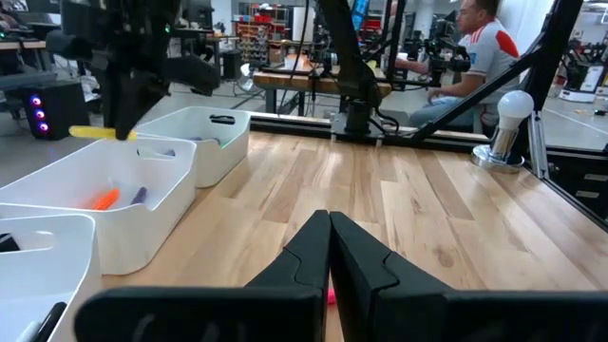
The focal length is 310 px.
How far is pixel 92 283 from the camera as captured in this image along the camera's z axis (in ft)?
0.792

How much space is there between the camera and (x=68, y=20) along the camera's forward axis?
28.5cm

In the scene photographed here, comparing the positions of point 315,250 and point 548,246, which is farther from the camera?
point 548,246

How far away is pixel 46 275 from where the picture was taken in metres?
0.268

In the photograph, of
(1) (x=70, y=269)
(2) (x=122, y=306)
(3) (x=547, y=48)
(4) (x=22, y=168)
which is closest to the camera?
(2) (x=122, y=306)

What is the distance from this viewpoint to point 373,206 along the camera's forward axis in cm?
46.6

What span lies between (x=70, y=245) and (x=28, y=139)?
11.191 ft

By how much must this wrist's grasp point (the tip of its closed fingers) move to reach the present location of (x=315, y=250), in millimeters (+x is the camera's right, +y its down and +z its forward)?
(-8, -1, -36)

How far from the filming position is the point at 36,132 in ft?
9.044

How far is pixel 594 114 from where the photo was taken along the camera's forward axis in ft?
11.039

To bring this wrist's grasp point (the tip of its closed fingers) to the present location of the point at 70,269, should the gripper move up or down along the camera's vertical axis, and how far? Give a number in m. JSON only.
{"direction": "down", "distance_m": 0.066}

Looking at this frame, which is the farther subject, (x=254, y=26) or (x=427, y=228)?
(x=254, y=26)

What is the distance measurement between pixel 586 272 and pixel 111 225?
0.517 metres

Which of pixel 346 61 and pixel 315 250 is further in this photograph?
pixel 346 61

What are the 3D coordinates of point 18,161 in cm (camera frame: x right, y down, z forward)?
(-218.9, -9.1, 231.6)

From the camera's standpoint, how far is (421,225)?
1.398 feet

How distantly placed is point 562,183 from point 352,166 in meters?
0.510

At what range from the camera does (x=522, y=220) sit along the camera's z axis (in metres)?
0.451

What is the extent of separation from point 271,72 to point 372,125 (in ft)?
3.878

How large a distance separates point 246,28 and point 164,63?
437.0 cm

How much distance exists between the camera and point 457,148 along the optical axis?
2.332 feet

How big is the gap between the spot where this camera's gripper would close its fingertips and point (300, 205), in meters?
0.348

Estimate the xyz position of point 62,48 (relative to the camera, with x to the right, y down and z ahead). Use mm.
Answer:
(-263, -135, 328)

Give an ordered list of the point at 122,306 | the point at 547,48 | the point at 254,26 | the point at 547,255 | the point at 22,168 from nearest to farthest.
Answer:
the point at 122,306
the point at 547,255
the point at 547,48
the point at 22,168
the point at 254,26

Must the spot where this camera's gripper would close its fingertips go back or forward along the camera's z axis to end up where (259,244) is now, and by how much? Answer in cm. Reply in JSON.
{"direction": "forward", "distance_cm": 25.8}

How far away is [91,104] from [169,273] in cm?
394.2

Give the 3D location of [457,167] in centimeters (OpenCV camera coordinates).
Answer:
(30.9, -1.3, 62.6)
